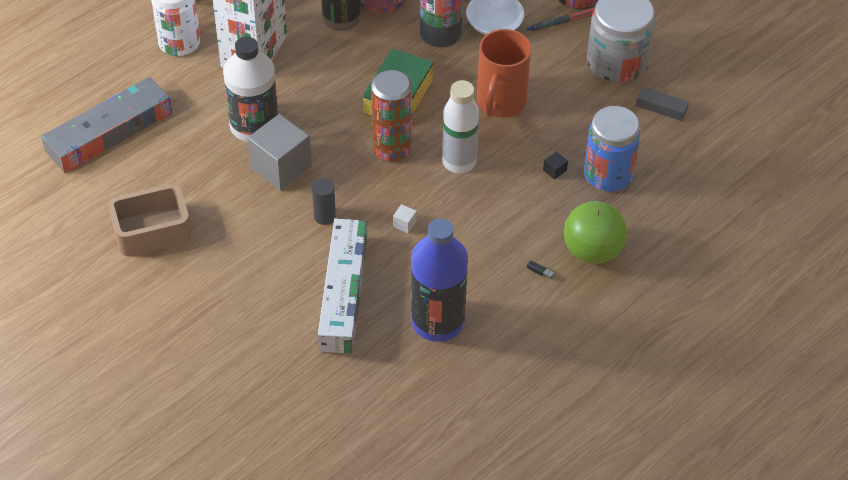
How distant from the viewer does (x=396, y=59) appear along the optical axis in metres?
2.442

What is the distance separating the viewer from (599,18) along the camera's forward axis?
2.402 meters

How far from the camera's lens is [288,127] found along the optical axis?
2.328 meters

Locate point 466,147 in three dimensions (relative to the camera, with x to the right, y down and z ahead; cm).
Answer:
(5.6, -12.3, 232.7)

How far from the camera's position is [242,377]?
216.7 cm

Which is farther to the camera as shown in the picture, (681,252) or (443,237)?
(681,252)

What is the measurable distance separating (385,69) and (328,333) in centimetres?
44.7

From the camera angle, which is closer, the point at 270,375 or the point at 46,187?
the point at 270,375

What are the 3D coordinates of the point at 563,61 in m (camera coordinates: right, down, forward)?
(0.199, -0.254, 2.495)

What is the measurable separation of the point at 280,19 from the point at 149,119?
237 millimetres

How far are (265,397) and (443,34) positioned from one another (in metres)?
0.631

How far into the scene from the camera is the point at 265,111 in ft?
7.733

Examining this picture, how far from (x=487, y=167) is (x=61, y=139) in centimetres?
57.4

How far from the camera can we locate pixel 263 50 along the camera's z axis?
2.442 metres

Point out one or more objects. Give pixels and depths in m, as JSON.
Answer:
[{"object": "mug", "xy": [503, 73], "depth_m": 2.357}, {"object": "plug", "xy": [540, 269], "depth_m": 2.259}]

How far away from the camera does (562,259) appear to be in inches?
89.85

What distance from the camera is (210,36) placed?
2517 mm

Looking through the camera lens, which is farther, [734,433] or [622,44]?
[622,44]
